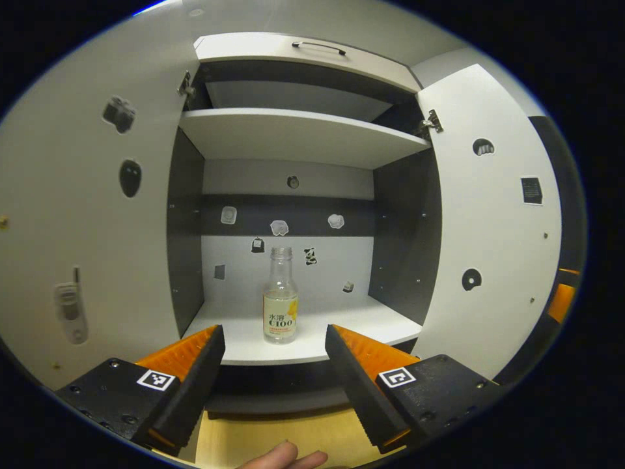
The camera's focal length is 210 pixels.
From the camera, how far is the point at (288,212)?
Approximately 0.530 m.
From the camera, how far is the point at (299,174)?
Approximately 0.541 m.
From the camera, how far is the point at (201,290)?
Approximately 0.450 m.
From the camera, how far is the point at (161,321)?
Approximately 0.200 m.
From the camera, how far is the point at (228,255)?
Approximately 0.485 m.
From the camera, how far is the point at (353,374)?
Approximately 0.085 m.
